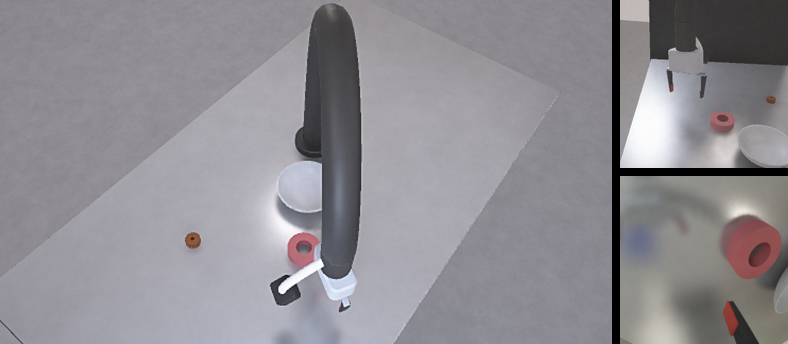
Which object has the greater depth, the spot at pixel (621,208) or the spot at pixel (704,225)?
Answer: the spot at pixel (704,225)
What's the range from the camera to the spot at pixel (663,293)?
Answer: 176 mm
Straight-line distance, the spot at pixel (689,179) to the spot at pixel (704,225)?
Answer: 46 mm
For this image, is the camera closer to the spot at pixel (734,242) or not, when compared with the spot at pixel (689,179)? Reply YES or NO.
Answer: NO
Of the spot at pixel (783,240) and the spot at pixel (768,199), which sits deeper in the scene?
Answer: the spot at pixel (783,240)
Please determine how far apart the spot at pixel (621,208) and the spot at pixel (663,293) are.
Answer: 111 mm
